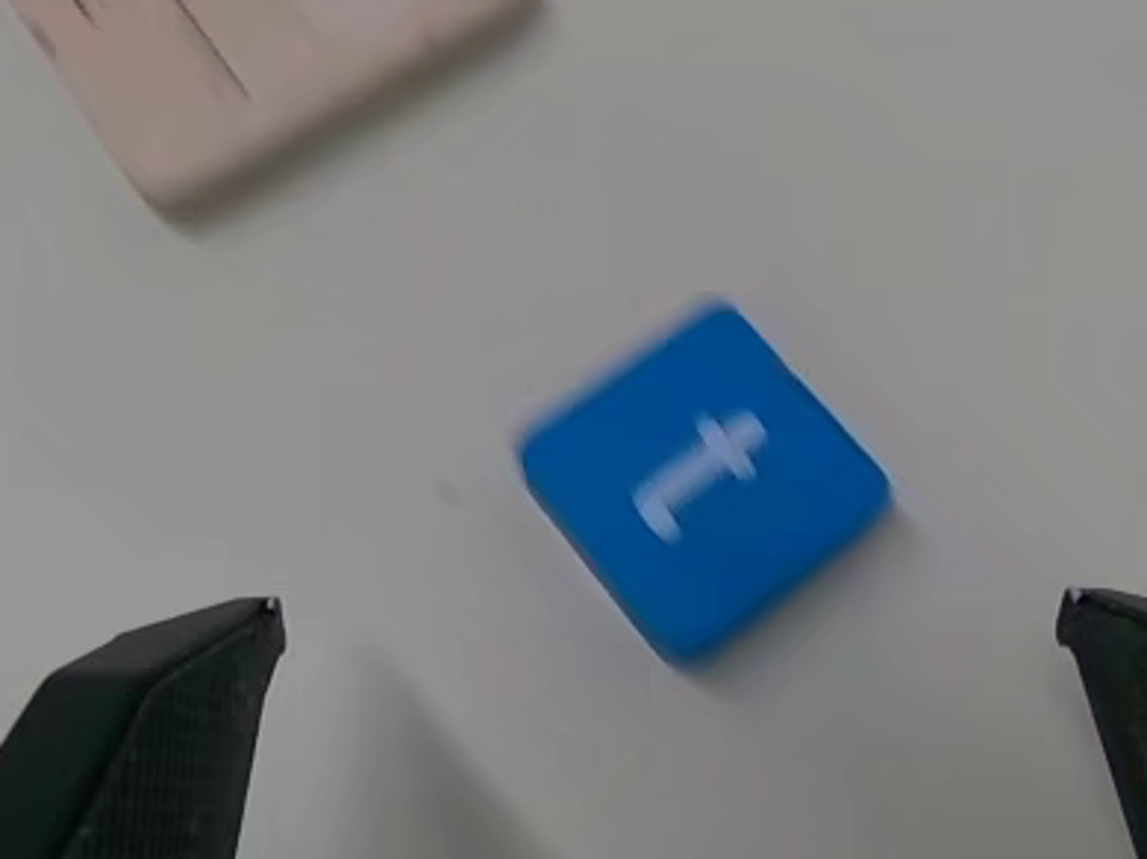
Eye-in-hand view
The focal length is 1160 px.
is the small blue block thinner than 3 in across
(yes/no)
Yes.
